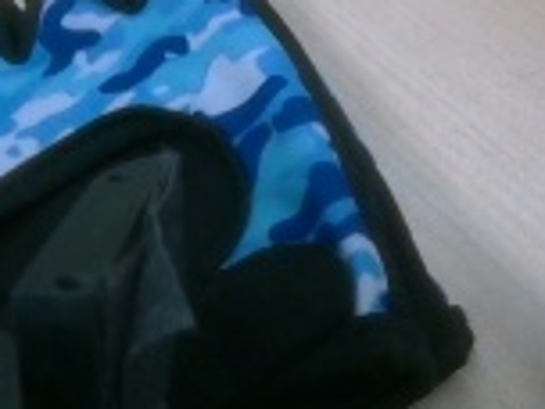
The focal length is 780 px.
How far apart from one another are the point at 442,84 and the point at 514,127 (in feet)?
0.055

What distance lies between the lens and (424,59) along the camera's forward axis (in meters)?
0.155

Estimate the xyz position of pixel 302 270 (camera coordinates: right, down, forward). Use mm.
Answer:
(5, 10, 115)

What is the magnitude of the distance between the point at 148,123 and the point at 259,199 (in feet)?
0.086

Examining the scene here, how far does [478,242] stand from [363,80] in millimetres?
41

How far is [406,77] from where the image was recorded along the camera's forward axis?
6.09 inches

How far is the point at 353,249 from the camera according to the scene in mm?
115

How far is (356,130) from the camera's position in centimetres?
15.2

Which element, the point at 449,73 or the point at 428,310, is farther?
the point at 449,73

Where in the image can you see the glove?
(141, 105)

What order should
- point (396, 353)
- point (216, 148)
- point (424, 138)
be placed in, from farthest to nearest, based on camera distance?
point (424, 138)
point (216, 148)
point (396, 353)

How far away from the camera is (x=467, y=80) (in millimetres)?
151

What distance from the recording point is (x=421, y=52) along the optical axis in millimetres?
156

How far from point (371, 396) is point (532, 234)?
4.3 centimetres

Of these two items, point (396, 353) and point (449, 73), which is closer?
point (396, 353)

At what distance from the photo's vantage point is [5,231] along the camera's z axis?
0.134 m

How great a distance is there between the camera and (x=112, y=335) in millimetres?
70

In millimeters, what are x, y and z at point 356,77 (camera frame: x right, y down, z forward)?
(17, -26, 158)
